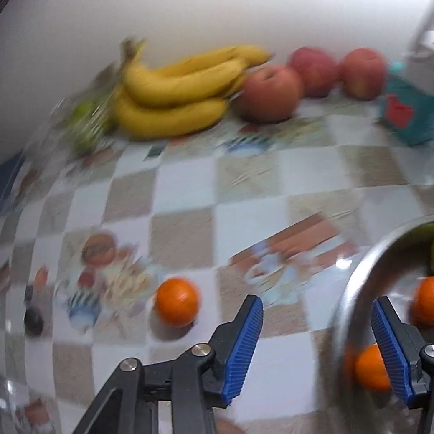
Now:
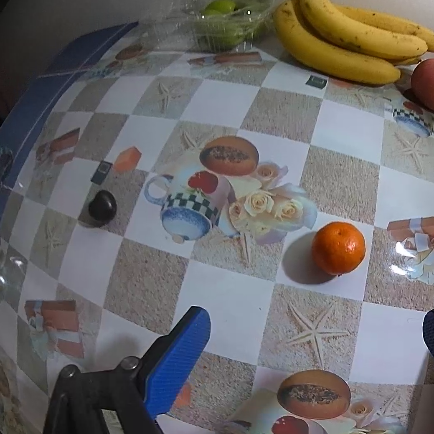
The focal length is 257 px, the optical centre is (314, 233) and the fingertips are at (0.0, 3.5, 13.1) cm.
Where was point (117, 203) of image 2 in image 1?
[42, 315]
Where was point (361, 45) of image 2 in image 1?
[179, 98]
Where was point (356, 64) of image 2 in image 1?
[181, 118]
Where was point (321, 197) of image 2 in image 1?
[167, 259]
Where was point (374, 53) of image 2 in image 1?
[196, 98]
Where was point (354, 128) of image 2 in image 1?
[187, 180]
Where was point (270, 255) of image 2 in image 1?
[139, 323]
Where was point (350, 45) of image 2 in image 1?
[172, 103]
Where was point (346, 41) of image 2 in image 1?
[166, 102]
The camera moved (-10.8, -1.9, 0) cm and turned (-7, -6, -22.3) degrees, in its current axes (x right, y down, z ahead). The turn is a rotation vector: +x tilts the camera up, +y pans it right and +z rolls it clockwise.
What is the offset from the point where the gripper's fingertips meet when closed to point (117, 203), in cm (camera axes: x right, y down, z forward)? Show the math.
In image 1: (42, 315)
Lens distortion: too large to triangulate
Depth by eye ≈ 17.5 cm
Right of the camera ≈ -17.2 cm
Down from the camera ≈ -2.6 cm
Offset = (right, down, depth) - fingertips = (-17.2, -2.6, 17.5) - (0.0, 3.5, 13.1) = (-17.2, -6.1, 4.4) cm
Would the fingertips close on that exact spot? no
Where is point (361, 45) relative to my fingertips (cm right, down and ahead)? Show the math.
In image 1: (179, 98)
Lens distortion: too large to triangulate
Depth by eye ≈ 22.1 cm
Right of the camera ≈ 5.1 cm
Down from the camera ≈ -20.4 cm
Offset = (right, down, depth) - fingertips = (5.1, -20.4, 22.1) - (0.0, 3.5, 13.1) = (5.1, -23.9, 9.0) cm
Would the fingertips close on that exact spot? no
